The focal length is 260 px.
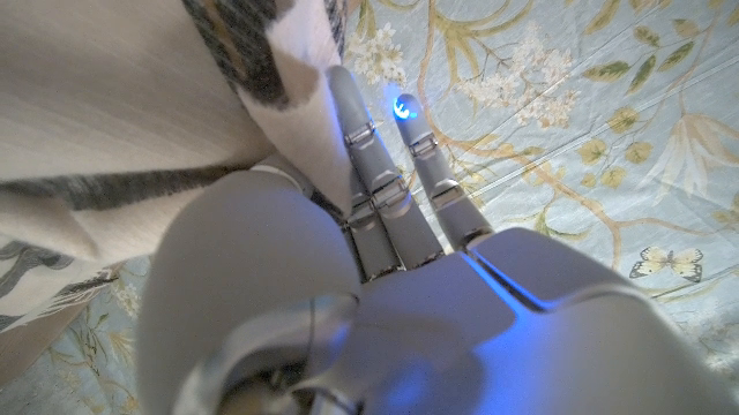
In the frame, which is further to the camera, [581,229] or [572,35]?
[581,229]

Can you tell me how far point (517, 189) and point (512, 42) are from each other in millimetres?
185

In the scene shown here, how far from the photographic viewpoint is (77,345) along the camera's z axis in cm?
63.1

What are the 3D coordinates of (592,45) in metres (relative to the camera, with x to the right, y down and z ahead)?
(0.295, -0.199, 0.331)

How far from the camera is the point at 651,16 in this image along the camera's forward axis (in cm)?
31.6

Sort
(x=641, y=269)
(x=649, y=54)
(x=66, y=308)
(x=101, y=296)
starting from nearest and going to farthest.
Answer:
(x=649, y=54) < (x=641, y=269) < (x=66, y=308) < (x=101, y=296)

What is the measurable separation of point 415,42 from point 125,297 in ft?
2.430

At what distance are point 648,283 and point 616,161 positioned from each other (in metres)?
0.171

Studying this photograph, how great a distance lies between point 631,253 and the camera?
0.367 meters

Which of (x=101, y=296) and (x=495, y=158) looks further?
(x=101, y=296)

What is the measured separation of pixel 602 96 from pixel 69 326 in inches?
44.49

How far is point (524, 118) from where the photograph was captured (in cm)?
36.0

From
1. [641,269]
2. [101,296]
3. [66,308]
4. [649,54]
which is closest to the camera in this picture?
[649,54]

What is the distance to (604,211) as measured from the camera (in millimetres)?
364

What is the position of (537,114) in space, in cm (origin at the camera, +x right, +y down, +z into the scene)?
(24.0, -12.6, 35.6)

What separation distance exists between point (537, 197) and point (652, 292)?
20.7cm

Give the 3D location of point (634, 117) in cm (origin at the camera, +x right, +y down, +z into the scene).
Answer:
(35.4, -11.6, 33.7)

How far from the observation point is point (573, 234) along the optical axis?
1.235 feet

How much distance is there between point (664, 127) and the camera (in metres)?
0.333

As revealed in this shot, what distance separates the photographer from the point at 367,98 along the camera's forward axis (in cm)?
39.4

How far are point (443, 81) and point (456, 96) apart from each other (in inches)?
1.06

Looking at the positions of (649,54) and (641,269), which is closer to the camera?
(649,54)

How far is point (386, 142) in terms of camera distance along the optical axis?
0.399 m
